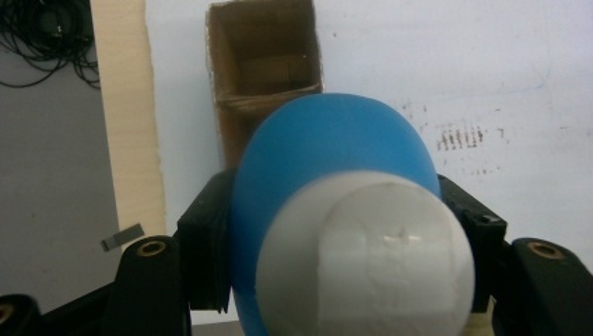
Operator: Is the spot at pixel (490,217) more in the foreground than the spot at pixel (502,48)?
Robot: Yep.
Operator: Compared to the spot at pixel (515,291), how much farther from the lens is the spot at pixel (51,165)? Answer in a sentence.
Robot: The depth of the spot at pixel (51,165) minus the depth of the spot at pixel (515,291) comes out to 106.8 centimetres.
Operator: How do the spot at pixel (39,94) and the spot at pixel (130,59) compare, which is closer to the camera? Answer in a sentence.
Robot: The spot at pixel (39,94) and the spot at pixel (130,59) differ in depth, and the closer of them is the spot at pixel (130,59).
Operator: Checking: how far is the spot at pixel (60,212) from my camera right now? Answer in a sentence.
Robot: In this image, the depth of the spot at pixel (60,212) is roughly 113.8 centimetres.
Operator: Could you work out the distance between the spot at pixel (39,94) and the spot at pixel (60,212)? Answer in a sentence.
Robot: The distance of the spot at pixel (39,94) from the spot at pixel (60,212) is about 44.8 centimetres.
